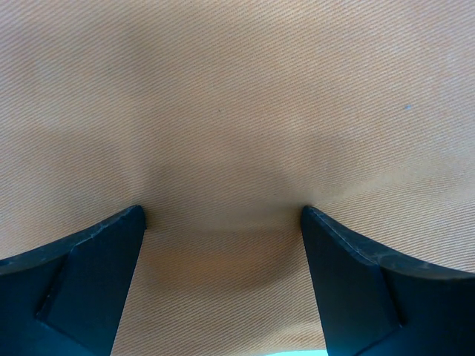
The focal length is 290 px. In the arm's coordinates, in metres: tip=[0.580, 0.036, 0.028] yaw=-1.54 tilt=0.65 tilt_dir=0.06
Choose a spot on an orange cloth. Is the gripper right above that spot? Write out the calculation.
Orange cloth: pixel (237, 111)
Spot straight below the gripper: (221, 212)
Error right in the picture ≈ 0.008 m
Error up in the picture ≈ 0.051 m
Picture right, in the arm's axes = (cos(yaw), sin(yaw)) = (cos(-1.54), sin(-1.54)) = (0.031, -1.000)
Picture up, in the arm's axes = (-sin(yaw), cos(yaw)) = (1.000, 0.031)
Move = error right × picture right + error up × picture up = 0.008 × (0.031, -1.000) + 0.051 × (1.000, 0.031) = (0.051, -0.006) m
New position = tip + move = (0.580, 0.036) + (0.051, -0.006) = (0.631, 0.030) m
Distance to move = √(0.051² + (-0.006)²) = 0.051 m
Lined up (within 0.02 m)? 0.051 ≥ 0.02, so no
